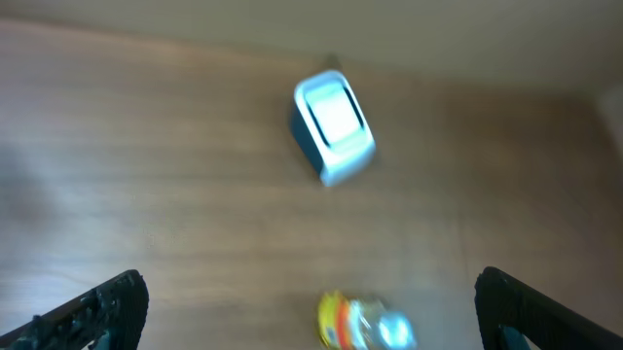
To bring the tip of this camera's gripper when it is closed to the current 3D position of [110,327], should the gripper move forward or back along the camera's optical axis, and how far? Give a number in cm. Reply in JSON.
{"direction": "back", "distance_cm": 1.9}

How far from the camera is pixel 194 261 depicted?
0.39 meters

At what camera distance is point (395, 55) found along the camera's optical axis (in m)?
0.55

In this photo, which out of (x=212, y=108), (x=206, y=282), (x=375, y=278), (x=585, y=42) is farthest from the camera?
(x=585, y=42)

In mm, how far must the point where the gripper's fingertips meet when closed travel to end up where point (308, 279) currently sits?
335

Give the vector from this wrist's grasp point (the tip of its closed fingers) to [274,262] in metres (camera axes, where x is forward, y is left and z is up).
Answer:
(0.316, 0.047, -0.080)

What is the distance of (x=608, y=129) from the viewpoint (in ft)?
2.40

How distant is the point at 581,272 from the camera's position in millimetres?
546

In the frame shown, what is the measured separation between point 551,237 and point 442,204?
0.23 meters

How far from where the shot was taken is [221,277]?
0.39m

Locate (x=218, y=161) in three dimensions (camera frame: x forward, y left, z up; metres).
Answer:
(0.446, 0.132, 0.019)

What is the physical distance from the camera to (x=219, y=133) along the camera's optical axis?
46.3cm

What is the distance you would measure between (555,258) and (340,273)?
15.80 inches

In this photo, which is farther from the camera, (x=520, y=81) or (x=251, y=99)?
(x=520, y=81)

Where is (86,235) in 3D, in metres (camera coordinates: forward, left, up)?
(0.365, 0.264, -0.070)

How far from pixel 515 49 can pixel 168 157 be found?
598 mm

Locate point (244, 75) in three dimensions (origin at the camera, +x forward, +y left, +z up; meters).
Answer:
(0.516, 0.110, 0.164)

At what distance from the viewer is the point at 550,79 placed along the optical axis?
633mm

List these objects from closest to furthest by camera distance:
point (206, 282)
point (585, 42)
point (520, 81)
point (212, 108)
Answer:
point (206, 282)
point (212, 108)
point (585, 42)
point (520, 81)

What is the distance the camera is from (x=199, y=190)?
0.42 m

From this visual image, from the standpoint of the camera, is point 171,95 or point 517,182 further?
point 517,182

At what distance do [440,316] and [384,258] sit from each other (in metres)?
0.11

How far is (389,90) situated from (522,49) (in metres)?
0.24

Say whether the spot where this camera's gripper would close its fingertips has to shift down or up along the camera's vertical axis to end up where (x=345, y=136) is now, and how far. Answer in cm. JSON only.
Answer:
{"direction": "up", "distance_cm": 8.7}

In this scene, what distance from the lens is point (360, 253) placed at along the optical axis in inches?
17.69

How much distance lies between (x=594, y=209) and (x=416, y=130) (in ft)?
1.32

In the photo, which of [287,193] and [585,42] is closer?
[287,193]
